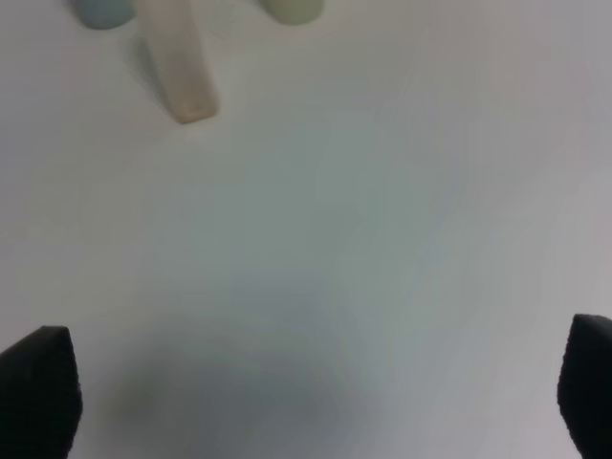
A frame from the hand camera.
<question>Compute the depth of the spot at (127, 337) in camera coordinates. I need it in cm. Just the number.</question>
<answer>35.0</answer>
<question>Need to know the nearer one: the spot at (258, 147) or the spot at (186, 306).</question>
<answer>spot at (186, 306)</answer>
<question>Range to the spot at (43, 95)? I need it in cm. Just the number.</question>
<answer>51.5</answer>
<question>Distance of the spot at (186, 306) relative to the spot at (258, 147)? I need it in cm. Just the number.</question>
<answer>14.2</answer>
